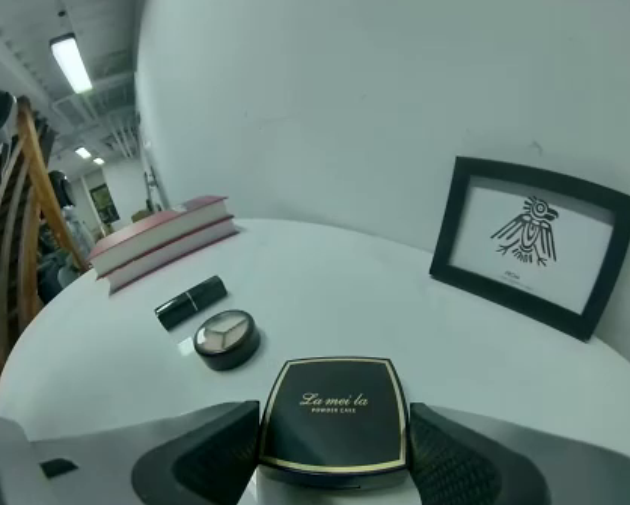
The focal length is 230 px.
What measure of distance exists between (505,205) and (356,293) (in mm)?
152

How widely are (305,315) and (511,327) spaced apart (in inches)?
6.72

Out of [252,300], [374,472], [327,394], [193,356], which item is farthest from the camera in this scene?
[252,300]

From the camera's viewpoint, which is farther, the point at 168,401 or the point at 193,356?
the point at 193,356

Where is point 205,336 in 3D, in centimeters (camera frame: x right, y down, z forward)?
(-8.5, 6.2, 15.8)

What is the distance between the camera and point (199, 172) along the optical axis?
0.920 metres

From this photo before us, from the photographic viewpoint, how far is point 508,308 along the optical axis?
15.3 centimetres

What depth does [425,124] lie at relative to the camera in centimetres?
20.5

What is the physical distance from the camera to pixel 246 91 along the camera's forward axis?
431mm

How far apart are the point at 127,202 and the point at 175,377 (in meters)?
5.188

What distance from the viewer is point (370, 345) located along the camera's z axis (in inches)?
5.89

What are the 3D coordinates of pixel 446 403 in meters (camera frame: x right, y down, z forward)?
(0.076, 0.084, 0.100)

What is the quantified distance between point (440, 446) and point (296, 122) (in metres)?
0.416

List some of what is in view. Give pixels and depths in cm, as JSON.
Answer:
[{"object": "powder case", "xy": [332, 416], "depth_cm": 8.0}, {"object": "lipstick", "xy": [189, 300], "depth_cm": 21.1}, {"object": "round compact", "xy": [226, 341], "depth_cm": 15.1}]

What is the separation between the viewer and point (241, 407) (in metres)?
0.077

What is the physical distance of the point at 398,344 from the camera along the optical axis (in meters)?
0.146

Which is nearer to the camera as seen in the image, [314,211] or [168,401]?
[168,401]

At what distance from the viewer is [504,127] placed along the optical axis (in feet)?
0.489
